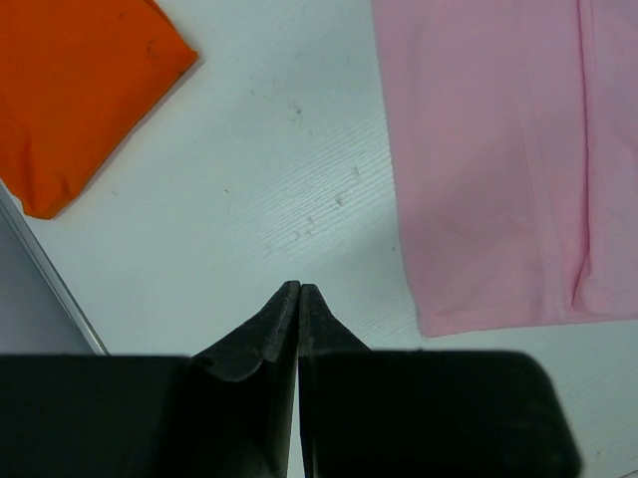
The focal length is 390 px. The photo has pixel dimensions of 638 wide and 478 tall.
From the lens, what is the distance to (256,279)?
0.361 metres

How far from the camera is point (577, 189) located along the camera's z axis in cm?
31.1

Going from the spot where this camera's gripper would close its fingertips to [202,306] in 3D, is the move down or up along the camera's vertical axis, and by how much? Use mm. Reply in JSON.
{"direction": "down", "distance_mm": 41}

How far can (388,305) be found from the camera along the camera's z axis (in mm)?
344

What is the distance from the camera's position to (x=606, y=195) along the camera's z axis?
0.307 metres

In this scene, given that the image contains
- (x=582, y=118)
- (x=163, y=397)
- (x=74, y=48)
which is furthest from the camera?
(x=74, y=48)

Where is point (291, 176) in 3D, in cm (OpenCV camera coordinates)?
(-2.1, -6.1, 34.6)

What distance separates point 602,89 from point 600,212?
0.314ft

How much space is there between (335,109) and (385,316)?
0.186 metres

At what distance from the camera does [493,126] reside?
12.43 inches

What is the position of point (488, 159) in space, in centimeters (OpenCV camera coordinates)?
(14.3, -7.0, 31.9)

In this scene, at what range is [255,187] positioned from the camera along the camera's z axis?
1.154 feet

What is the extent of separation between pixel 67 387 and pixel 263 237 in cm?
32.5

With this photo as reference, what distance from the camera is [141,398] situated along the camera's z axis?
0.105 feet

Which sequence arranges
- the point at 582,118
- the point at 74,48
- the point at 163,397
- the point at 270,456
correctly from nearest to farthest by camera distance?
the point at 163,397
the point at 270,456
the point at 582,118
the point at 74,48

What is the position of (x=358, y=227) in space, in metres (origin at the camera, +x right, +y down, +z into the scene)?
(0.038, -0.015, 0.341)

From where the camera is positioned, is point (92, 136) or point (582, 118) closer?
point (582, 118)

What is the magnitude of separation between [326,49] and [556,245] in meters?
0.253

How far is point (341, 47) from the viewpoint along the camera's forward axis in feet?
1.076

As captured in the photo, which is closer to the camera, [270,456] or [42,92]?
[270,456]

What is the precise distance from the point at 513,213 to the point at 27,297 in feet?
1.577

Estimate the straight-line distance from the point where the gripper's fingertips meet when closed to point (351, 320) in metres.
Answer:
0.211

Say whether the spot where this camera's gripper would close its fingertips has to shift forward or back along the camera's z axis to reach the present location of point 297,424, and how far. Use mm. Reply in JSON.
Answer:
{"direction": "back", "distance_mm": 93}

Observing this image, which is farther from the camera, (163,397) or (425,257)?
(425,257)

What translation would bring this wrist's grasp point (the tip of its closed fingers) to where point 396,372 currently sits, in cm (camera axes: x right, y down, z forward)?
(1.3, -0.6, -11.5)

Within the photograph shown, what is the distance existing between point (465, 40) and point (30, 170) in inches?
15.92

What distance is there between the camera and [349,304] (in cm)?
34.9
